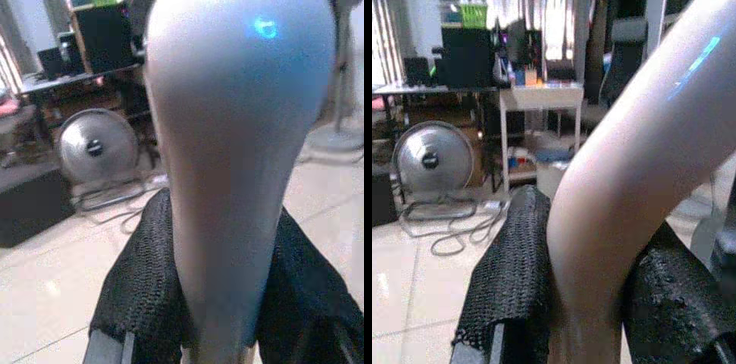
Comparing the point at 528,238 with the point at 396,344, the nearer to the camera is the point at 528,238.
Comparing the point at 594,271 with the point at 382,350, the nearer to the camera is the point at 594,271.
In camera coordinates, the point at 642,237 has a depth of 63 mm.
The point at 537,254 is at a depth of 64 mm.
